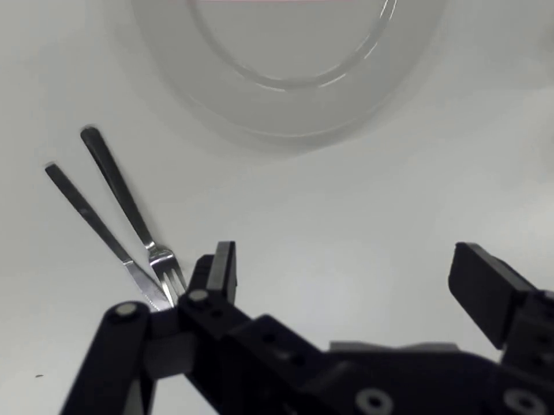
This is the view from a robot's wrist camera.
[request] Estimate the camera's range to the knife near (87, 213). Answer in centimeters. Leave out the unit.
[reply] 35.2
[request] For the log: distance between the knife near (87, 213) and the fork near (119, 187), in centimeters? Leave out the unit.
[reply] 3.9
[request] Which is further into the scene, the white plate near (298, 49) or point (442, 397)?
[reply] white plate near (298, 49)
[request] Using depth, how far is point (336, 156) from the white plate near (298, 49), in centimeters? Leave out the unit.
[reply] 10.7
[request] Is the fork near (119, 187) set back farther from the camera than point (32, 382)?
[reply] No
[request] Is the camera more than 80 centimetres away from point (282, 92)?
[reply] No
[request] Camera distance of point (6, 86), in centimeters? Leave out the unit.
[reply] 30.0
